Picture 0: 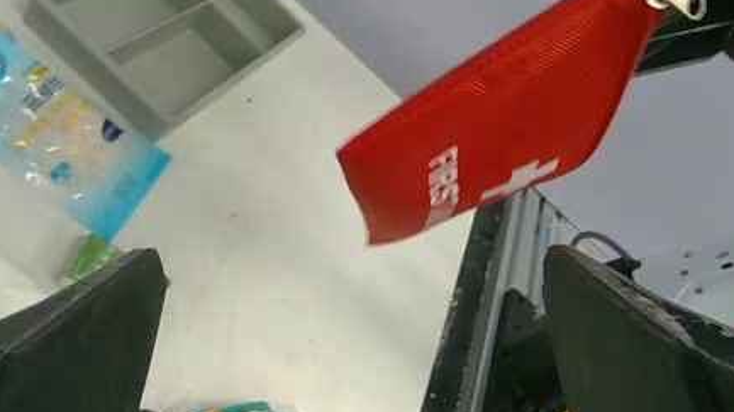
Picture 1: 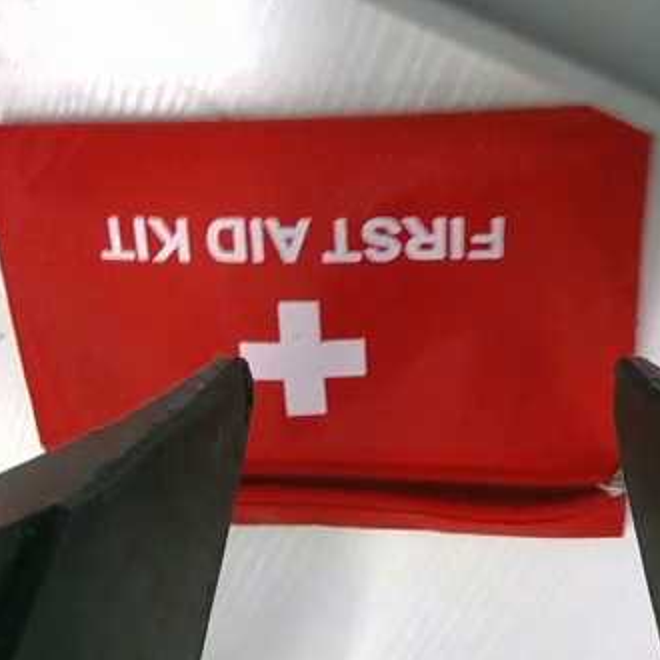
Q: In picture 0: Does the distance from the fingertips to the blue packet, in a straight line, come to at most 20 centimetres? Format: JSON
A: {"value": false}
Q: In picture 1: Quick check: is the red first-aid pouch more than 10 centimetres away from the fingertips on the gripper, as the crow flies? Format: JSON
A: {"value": false}
